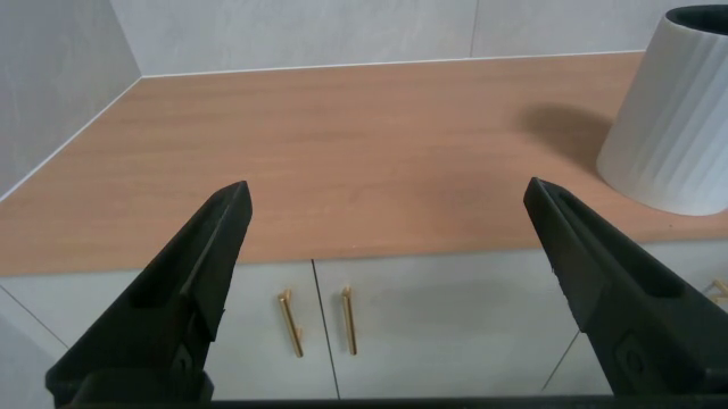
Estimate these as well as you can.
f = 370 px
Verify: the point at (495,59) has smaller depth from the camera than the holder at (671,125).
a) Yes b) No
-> b
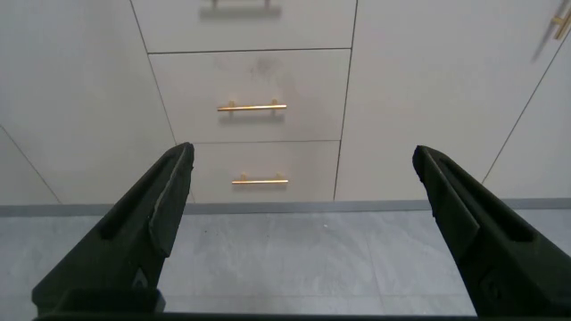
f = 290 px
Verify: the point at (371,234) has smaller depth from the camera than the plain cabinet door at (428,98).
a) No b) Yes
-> a
